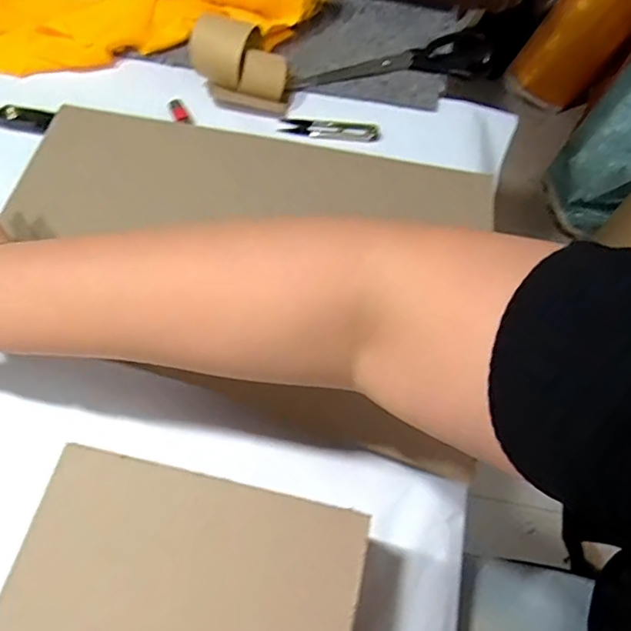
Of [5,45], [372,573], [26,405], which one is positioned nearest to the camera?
[372,573]

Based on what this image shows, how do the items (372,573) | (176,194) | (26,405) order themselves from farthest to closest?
(176,194) → (26,405) → (372,573)

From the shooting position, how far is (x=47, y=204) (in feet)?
1.554

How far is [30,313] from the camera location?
0.292 meters

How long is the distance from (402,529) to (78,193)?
1.309 feet

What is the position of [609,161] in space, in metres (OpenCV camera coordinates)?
(0.658, -0.343, 1.182)

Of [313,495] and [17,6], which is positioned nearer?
[313,495]

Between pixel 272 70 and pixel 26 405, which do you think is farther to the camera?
pixel 272 70

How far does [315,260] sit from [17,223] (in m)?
0.334

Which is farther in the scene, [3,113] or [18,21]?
[18,21]

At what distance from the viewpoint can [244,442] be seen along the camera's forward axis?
0.399 metres

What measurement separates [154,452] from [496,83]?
1.543 meters

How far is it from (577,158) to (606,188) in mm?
97

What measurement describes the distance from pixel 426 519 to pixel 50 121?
506mm

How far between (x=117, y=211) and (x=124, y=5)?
26.3cm

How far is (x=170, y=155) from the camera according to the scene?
51.4cm

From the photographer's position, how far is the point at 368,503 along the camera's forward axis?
0.385 metres

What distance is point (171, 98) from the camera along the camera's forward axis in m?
0.549

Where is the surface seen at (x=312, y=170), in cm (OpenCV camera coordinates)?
(-0.3, -14.6, 53.2)

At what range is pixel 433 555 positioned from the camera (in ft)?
1.216

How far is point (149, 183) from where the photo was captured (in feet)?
1.653

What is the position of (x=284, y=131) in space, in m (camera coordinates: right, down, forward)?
(-0.032, -0.188, 0.543)

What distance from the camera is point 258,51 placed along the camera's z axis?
1.725 ft
